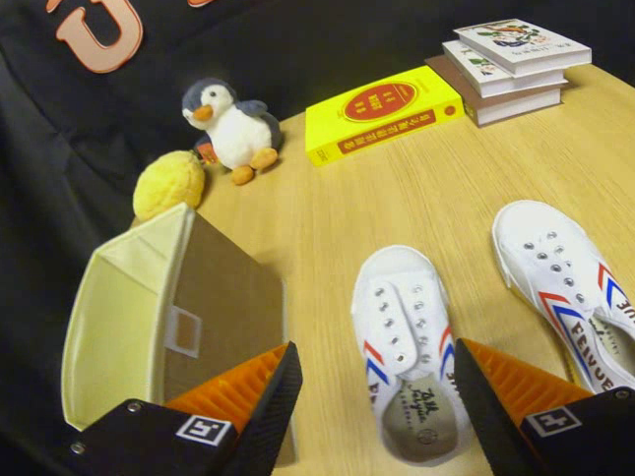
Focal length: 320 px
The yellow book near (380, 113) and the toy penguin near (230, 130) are 261 millimetres apart.
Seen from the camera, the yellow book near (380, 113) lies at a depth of 474 millimetres.
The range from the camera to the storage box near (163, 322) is 203 millimetres.
